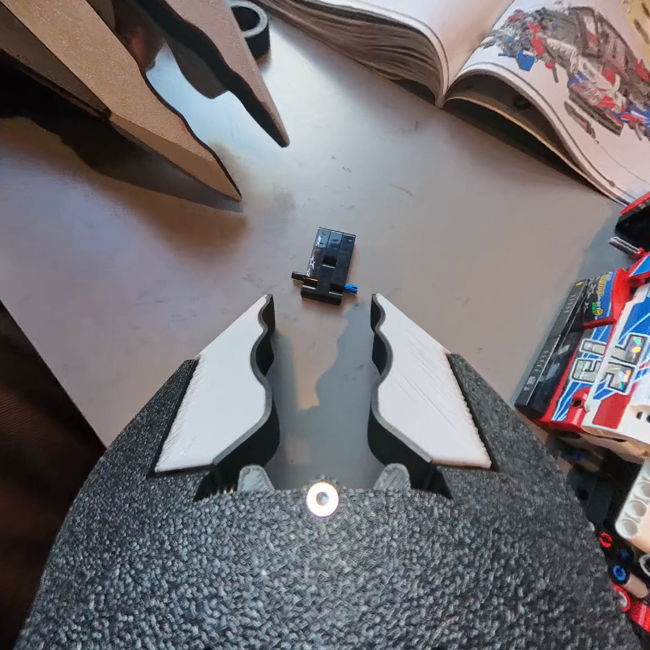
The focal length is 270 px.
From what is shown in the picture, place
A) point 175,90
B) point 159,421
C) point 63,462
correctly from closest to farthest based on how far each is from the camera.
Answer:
1. point 159,421
2. point 63,462
3. point 175,90

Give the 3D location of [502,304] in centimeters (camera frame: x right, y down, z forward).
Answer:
(11.1, -1.3, 17.0)

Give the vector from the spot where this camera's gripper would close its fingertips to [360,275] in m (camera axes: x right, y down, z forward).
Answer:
(0.023, -0.017, 0.017)

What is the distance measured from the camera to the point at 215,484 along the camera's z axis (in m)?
0.062

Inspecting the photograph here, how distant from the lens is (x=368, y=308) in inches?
6.46

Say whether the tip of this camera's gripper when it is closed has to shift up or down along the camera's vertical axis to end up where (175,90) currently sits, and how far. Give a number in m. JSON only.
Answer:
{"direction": "up", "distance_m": 0.158}

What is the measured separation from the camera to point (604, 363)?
13.4 centimetres

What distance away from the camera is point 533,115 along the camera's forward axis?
0.196 meters

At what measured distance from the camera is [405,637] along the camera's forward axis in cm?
3.7

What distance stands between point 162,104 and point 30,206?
0.116m

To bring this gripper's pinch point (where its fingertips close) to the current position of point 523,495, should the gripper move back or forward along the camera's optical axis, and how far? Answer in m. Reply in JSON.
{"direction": "back", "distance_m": 0.096}

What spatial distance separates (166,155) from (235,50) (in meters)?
0.062

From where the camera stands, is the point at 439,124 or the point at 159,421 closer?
the point at 159,421

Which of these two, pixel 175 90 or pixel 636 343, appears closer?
pixel 636 343

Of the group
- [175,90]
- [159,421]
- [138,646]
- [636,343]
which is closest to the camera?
[138,646]

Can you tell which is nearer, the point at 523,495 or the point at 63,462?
the point at 523,495

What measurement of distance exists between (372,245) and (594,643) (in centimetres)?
16.8

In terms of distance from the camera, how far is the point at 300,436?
0.142 metres

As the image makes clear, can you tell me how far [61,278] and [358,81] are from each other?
9.87 inches

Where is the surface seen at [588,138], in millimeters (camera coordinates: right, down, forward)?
(191, -135, 198)

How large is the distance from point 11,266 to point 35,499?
0.427 feet

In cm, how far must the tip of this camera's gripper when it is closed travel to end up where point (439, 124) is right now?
17.5

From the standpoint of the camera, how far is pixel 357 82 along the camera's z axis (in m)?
0.216

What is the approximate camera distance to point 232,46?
5.31 inches

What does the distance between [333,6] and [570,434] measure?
1.062ft

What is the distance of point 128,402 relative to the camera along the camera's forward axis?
5.53 inches

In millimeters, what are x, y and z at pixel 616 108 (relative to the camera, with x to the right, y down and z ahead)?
(225, -167, 210)
